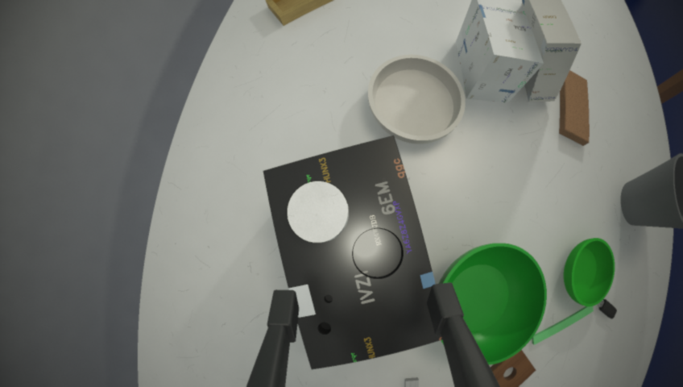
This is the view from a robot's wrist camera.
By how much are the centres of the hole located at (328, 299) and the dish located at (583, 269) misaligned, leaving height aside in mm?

244

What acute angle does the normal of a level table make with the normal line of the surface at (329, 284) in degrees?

0

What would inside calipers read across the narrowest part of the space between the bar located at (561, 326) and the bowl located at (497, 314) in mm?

36

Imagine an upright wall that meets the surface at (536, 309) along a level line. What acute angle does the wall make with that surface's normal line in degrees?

83

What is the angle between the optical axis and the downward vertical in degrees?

11

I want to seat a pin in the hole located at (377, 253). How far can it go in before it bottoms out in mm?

11

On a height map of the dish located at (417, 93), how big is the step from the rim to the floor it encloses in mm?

16

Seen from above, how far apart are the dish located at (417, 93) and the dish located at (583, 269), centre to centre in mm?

241

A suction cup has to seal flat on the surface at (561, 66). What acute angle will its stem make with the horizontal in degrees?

0

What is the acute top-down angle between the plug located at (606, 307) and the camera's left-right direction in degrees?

34

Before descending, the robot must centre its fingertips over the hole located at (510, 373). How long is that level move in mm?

173

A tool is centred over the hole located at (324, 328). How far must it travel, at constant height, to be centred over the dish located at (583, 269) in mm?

247

